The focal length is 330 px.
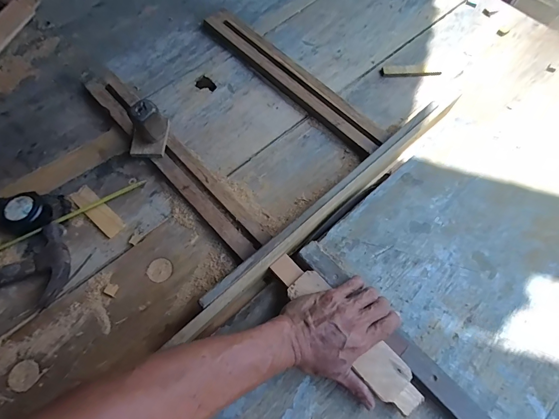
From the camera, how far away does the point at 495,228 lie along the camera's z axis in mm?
505

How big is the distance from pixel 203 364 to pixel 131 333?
0.203 m

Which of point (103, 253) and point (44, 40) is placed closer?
point (103, 253)

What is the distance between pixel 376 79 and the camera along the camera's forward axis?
0.650m

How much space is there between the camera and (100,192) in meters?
0.524

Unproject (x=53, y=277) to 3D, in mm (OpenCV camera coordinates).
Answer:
(-303, 91, 446)

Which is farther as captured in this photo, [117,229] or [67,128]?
[67,128]

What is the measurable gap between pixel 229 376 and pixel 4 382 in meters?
0.330

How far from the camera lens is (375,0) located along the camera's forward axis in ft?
2.511

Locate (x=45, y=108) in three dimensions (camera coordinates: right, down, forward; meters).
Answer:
(-0.423, -0.183, 0.599)

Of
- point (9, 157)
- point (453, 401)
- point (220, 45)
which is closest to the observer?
point (453, 401)

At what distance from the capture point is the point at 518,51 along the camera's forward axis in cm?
70.7

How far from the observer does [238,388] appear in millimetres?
302

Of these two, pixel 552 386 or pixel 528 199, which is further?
pixel 528 199

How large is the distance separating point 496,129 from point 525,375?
1.344ft

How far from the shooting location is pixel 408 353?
1.316 ft

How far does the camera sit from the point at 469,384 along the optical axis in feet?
1.352

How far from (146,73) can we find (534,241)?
721mm

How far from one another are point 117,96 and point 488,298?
2.229ft

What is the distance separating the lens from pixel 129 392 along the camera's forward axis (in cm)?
23.7

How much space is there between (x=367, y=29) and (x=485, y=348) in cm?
64.6

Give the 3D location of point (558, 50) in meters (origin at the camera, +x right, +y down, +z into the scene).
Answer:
(0.598, -0.342, 0.712)

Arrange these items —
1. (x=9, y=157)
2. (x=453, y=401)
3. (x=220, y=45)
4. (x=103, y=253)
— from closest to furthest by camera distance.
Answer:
(x=453, y=401) < (x=103, y=253) < (x=9, y=157) < (x=220, y=45)
